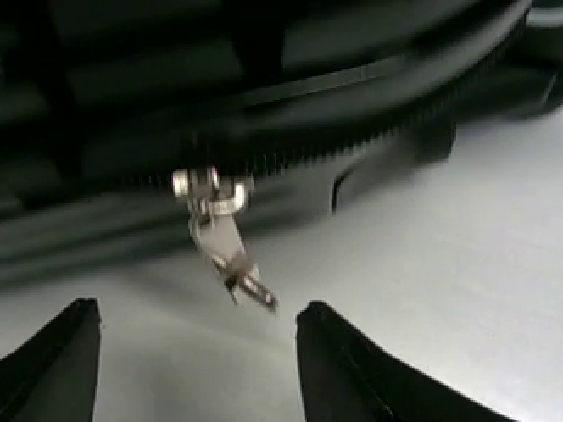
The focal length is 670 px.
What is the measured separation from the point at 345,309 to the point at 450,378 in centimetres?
4.1

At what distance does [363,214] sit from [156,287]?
0.080m

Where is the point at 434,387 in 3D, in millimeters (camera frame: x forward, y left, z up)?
(96, -22, -25)

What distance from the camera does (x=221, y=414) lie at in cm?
22.3

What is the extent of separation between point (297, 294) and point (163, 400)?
0.060 meters

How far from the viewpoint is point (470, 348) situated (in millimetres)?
227

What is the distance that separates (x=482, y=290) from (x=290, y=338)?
6.7 cm

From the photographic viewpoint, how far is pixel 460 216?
0.241 meters

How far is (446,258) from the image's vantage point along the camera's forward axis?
0.236m

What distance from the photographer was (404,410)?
0.280 feet

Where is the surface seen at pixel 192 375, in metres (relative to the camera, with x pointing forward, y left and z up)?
(0.228, 0.031, -0.057)

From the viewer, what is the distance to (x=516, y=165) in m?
0.247

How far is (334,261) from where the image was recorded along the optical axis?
0.237 m

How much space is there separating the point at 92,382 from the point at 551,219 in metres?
0.175

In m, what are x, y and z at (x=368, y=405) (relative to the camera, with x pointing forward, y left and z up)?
(0.087, -0.011, -0.025)

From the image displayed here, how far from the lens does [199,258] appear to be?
9.52 inches

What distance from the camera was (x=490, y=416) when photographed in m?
0.086
